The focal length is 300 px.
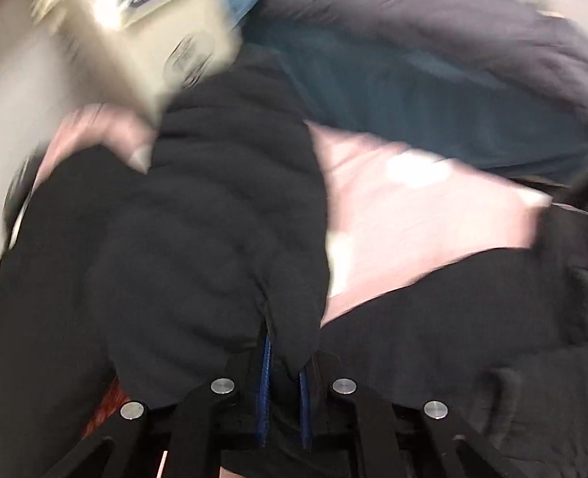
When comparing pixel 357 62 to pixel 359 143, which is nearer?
pixel 359 143

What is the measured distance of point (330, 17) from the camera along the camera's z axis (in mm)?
756

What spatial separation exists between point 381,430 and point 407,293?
22.1 cm

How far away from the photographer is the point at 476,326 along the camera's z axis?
0.235 meters

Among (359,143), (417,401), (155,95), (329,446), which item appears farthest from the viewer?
(155,95)

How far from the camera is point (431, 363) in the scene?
229 millimetres

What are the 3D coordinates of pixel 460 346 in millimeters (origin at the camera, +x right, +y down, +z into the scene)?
(155, 98, 230)

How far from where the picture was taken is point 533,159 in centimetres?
62.2

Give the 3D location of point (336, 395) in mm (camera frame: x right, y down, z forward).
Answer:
(13, 45, 76)

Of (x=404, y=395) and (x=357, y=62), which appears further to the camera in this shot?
(x=357, y=62)

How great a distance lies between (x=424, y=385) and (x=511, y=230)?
0.743 ft

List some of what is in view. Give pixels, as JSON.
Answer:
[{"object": "pink dotted sheet", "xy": [407, 216]}, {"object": "cream appliance", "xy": [151, 38]}]

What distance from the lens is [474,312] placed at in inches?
9.54

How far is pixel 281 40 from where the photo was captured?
0.958 meters

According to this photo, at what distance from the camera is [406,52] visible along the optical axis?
26.94 inches

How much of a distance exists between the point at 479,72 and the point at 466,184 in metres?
0.483

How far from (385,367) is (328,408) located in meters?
0.176

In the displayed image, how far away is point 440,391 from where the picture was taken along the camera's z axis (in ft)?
0.694
